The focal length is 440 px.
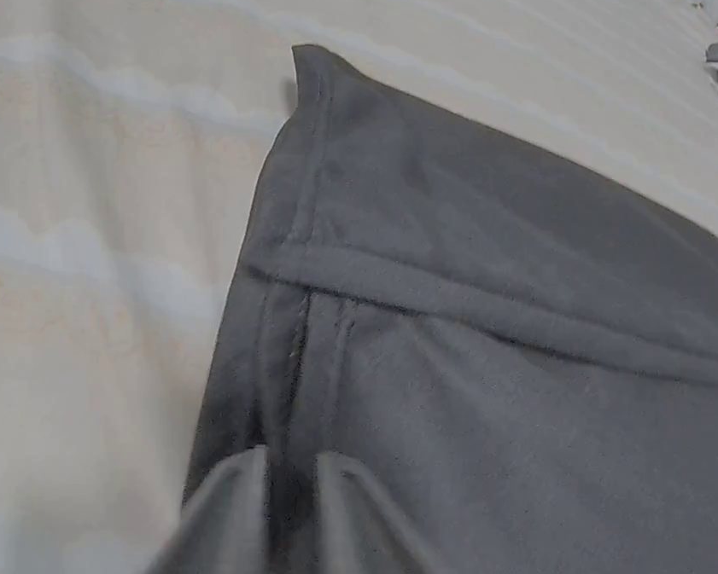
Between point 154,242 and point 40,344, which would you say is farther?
point 154,242

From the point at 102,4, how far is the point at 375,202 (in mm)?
150

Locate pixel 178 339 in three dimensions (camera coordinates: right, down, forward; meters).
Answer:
(-0.046, 0.014, 0.107)

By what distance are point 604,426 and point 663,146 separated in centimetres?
26.5

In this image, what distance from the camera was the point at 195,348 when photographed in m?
0.108

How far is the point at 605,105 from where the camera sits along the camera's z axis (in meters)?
0.295

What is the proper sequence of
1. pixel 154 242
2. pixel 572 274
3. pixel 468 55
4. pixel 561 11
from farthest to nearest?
pixel 561 11, pixel 468 55, pixel 572 274, pixel 154 242

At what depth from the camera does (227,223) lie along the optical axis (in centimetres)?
13.1

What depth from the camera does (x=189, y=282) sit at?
0.115 meters

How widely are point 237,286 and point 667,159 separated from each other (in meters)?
0.343

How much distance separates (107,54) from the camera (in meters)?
0.140

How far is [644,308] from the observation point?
0.199 m

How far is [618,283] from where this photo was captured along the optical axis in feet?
0.645

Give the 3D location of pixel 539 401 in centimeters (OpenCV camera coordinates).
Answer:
(6.4, 4.1, 15.3)

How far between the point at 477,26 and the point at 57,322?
0.983 ft

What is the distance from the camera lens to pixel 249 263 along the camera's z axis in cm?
12.1

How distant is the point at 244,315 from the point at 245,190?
47 mm

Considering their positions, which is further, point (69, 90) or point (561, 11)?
point (561, 11)

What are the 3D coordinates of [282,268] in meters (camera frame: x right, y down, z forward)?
(-0.021, -0.005, 0.121)

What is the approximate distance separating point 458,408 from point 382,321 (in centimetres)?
3.5

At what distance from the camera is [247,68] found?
165mm

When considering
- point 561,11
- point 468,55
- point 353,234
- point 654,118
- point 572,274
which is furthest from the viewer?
point 561,11
